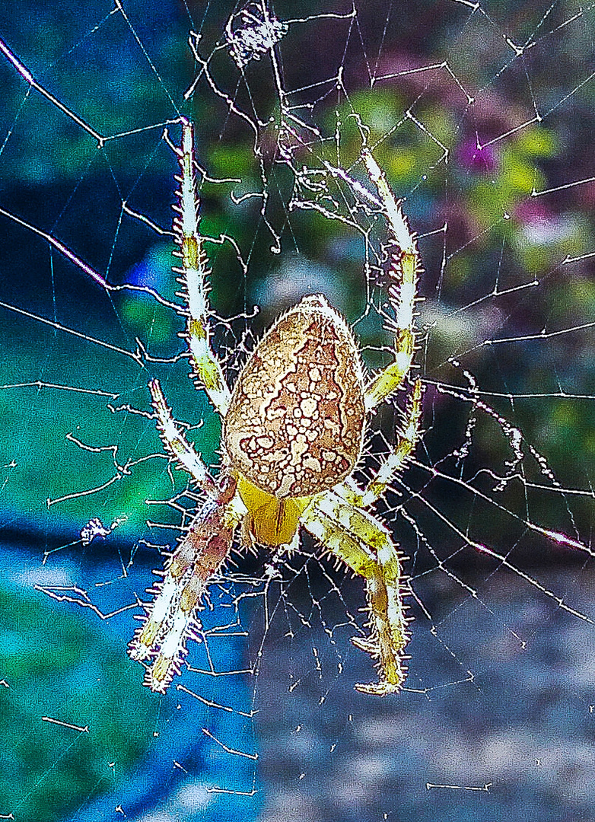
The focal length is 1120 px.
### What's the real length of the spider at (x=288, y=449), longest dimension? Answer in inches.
I'd say 1.1 in.

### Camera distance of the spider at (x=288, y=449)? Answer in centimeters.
I'd estimate 5.4 cm.

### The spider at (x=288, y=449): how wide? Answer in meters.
I'd put it at 0.012 m.

